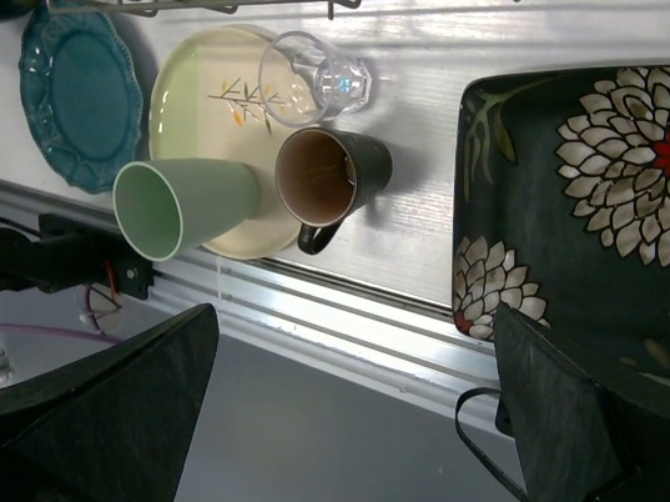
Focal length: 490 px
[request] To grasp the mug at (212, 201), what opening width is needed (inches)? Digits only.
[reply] 2.8
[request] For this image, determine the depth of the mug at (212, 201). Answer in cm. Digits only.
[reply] 39.1
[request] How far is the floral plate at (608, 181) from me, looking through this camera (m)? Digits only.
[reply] 0.322
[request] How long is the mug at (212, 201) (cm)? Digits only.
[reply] 11.8
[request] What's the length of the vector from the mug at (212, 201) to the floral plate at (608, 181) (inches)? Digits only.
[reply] 11.5
